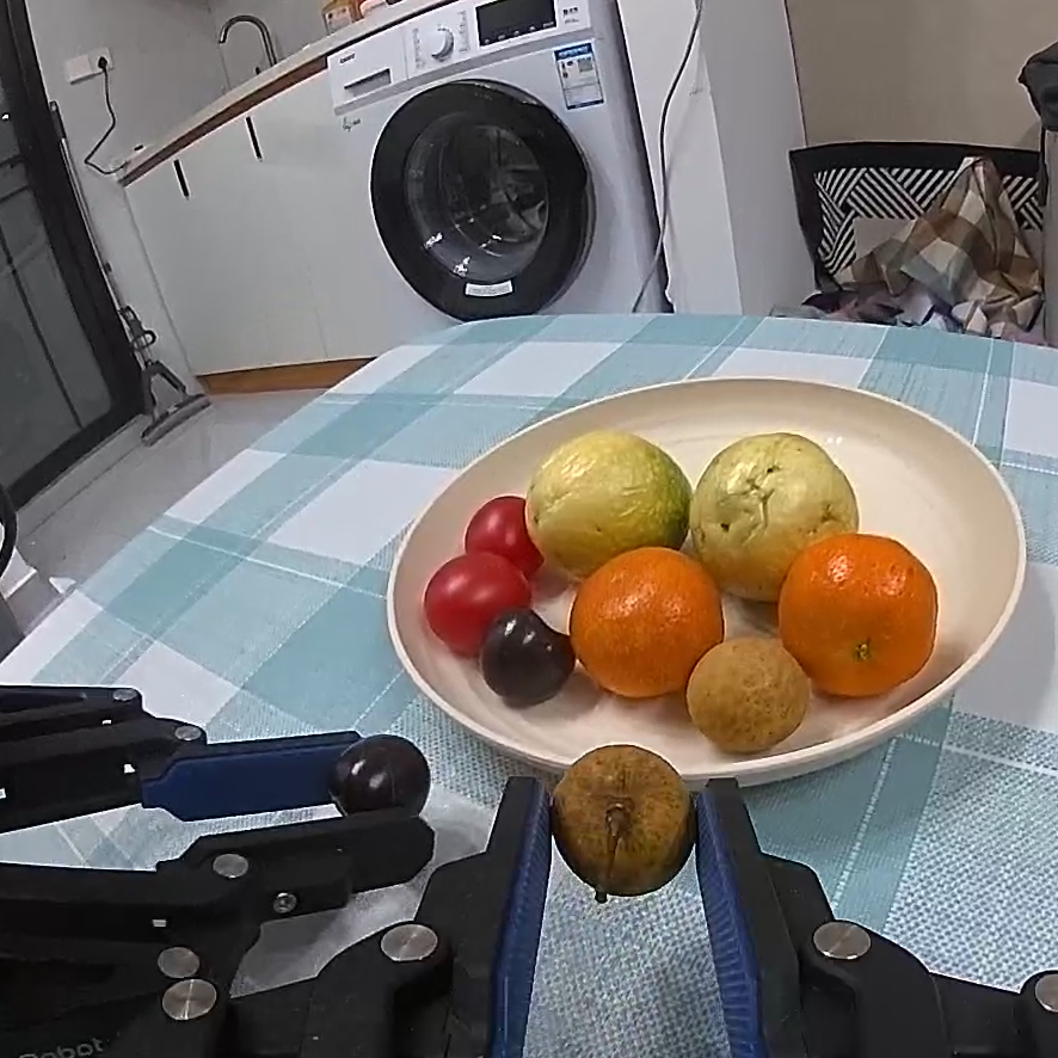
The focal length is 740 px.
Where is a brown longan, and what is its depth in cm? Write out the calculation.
Position in the image: (625, 816)
Opposite edges: (582, 757), (666, 884)
Apparent size = √((666 - 582)² + (884 - 757)²) = 152 px
Actual size ≈ 2.5 cm
Depth = focal length × actual size / apparent size = 740 × 2.5 / 152 = 12.2 cm
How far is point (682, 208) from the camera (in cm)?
105.4
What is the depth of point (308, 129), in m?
1.248
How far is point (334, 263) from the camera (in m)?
1.500
